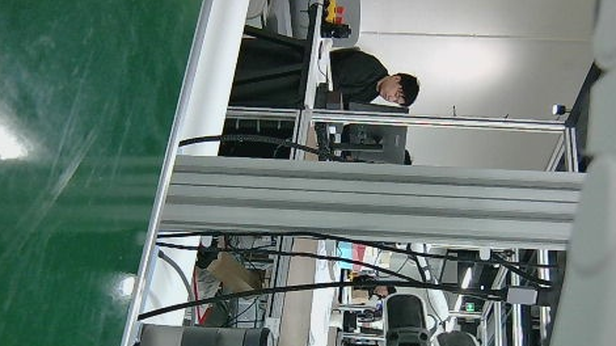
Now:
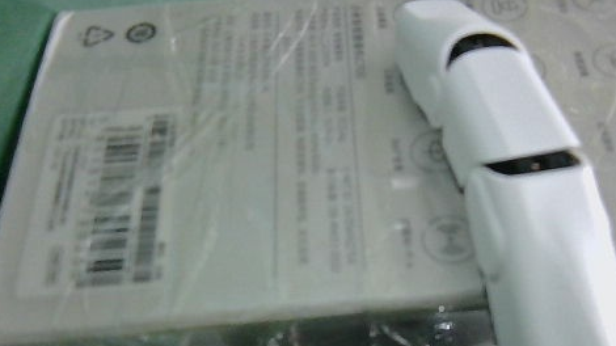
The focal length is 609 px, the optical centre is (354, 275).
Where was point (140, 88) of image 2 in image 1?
out of view
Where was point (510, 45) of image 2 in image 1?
out of view
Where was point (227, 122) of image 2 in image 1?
out of view
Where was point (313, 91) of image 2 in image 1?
out of view
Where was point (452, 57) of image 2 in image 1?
out of view
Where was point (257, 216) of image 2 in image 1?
out of view
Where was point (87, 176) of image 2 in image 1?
out of view
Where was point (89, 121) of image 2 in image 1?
out of view
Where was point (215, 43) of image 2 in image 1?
out of view
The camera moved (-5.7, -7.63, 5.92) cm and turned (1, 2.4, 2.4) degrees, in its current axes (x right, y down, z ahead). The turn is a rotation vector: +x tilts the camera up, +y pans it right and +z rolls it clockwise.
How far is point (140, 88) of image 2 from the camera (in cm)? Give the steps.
Same point in image 1: out of view, so can't triangulate
Depth: about 12.7 cm
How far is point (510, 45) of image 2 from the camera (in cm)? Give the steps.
Same point in image 1: out of view, so can't triangulate
Depth: about 11.9 cm
